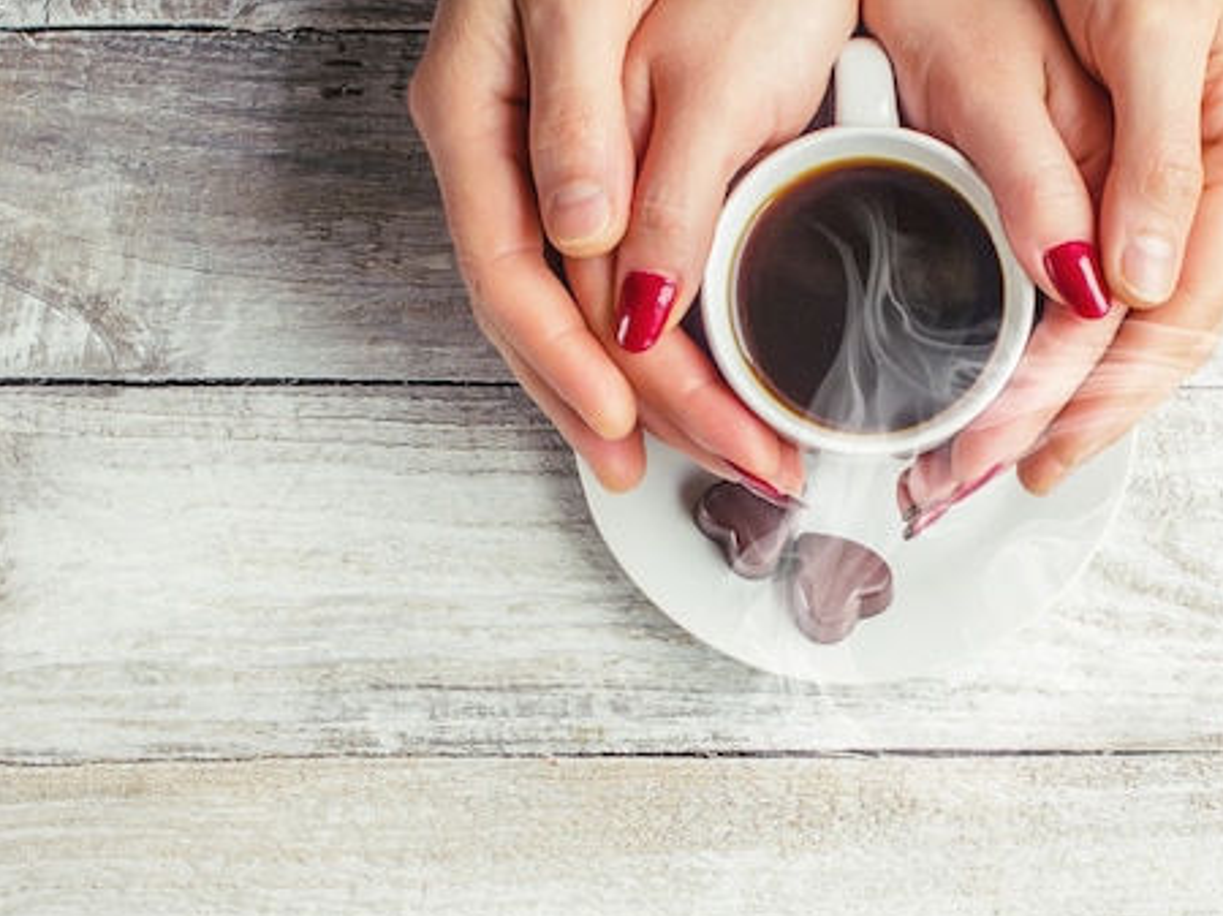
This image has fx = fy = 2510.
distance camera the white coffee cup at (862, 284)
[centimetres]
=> 59cm
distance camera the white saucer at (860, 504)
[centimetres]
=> 64cm
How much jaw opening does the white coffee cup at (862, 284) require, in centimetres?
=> 7cm
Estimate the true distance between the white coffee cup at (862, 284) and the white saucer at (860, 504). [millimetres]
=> 70mm
